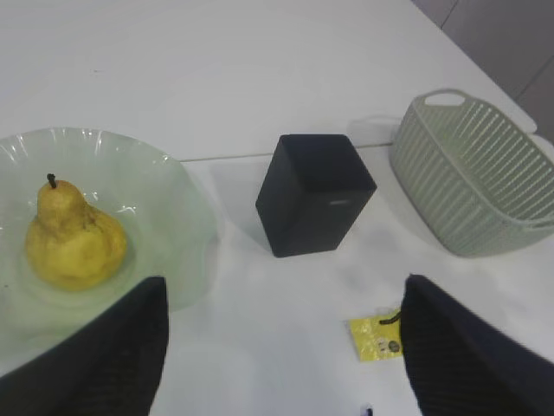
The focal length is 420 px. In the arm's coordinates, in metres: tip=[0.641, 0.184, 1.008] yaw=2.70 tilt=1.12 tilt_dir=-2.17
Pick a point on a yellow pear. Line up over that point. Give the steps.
Yellow pear: at (75, 244)
Spot straight below the gripper: below the picture
Offset right in the picture ≈ -0.098 m
Offset up in the picture ≈ 0.122 m
Picture right, in the arm's axes = (cos(yaw), sin(yaw)) = (cos(2.70), sin(2.70)) = (-0.904, 0.427)
Picture up, in the arm's axes = (-sin(yaw), cos(yaw)) = (-0.427, -0.904)
Move = offset right × picture right + offset up × picture up = -0.098 × (-0.904, 0.427) + 0.122 × (-0.427, -0.904) = (0.036, -0.152) m
Target = tip + move = (0.641, 0.184) + (0.036, -0.152) = (0.677, 0.032) m
Length of the move = √(0.036² + (-0.152)²) = 0.156 m
Lined up already (within 0.02 m)? 0.156 ≥ 0.02, so no
